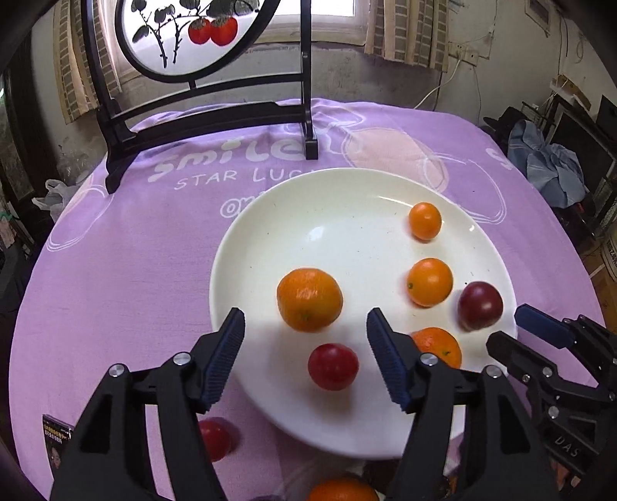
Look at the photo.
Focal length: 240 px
- Any idea how far the spot at (214, 346) is from the spot at (240, 362)? Use inches.
- 2.0in.
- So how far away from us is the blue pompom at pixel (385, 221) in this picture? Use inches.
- I don't see the blue pompom anywhere in the frame.
- How far into the scene is the spot at (283, 406), counting from the camera? Use inches.
- 4.5in.
- So how far away from us is the large orange at pixel (309, 300) in this picture? Use inches.
- 5.4in.
